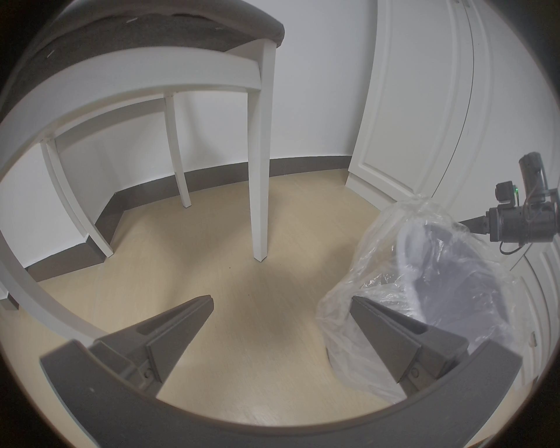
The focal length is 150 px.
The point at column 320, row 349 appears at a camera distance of 22.9 cm.
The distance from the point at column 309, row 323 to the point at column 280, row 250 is 19.8 cm.
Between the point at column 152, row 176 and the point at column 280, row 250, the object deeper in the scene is the point at column 152, row 176.
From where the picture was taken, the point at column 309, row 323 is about 26.8 cm away.
